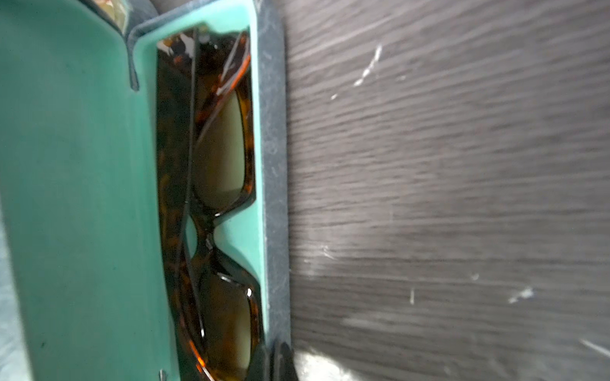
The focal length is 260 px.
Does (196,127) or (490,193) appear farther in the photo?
(196,127)

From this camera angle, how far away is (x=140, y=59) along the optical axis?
0.330 ft

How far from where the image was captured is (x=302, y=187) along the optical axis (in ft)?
0.32

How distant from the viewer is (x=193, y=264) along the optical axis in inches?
4.07

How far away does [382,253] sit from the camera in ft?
0.28

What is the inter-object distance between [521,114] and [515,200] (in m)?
0.02

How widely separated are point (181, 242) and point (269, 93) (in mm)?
65

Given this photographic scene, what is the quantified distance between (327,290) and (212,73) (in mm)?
86

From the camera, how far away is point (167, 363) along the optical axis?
108 millimetres

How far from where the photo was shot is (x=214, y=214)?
101mm

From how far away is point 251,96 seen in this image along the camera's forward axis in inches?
3.50

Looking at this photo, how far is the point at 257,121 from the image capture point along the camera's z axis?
79mm

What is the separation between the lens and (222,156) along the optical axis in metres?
0.10

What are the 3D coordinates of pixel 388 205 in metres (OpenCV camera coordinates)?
(0.026, 0.005, 0.084)

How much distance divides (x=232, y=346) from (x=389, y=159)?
0.09 metres

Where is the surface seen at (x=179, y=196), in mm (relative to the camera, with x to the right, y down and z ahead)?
(-52, 2, 102)

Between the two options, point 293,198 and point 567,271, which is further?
point 293,198

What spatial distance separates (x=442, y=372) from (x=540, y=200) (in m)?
0.05

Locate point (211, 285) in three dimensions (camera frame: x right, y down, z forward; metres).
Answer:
(-0.039, 0.037, 0.102)

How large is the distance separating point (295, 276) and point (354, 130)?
5.5 cm

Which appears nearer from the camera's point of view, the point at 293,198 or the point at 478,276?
the point at 478,276
